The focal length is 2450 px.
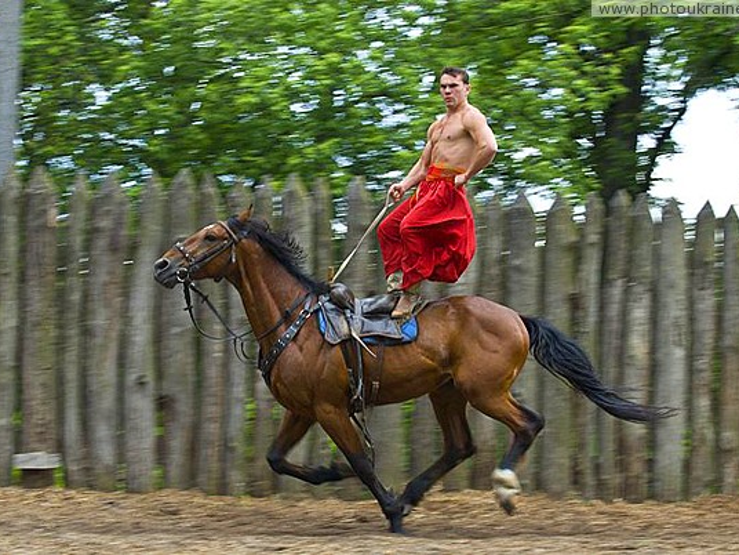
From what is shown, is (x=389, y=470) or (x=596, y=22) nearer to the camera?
(x=389, y=470)

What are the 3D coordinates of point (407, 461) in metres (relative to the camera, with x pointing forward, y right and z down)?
(16.62, 0.26, 1.25)

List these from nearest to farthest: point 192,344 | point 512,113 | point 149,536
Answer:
point 149,536 < point 192,344 < point 512,113

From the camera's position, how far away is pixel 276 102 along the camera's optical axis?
18799 mm

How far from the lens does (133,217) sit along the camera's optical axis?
16881 mm

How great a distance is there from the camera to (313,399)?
14.8 m

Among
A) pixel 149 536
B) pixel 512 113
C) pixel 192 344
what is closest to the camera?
pixel 149 536

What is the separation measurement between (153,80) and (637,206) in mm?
5322

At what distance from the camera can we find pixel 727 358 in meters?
16.7

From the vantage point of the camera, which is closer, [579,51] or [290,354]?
[290,354]

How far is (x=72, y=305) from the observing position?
54.2ft

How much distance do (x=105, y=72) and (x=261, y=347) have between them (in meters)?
6.54

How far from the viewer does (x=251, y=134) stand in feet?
64.9

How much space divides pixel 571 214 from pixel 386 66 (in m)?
3.42

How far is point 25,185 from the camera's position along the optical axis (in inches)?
695

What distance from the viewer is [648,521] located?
15.6 m

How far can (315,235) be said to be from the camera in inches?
658

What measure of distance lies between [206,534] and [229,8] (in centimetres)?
650

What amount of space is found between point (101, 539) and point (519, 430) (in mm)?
2741

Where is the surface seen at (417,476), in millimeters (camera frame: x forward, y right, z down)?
(15757, 305, 1279)

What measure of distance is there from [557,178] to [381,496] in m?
5.74

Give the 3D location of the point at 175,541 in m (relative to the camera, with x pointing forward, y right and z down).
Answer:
(13.62, -1.07, 1.46)

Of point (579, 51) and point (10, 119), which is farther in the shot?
point (579, 51)
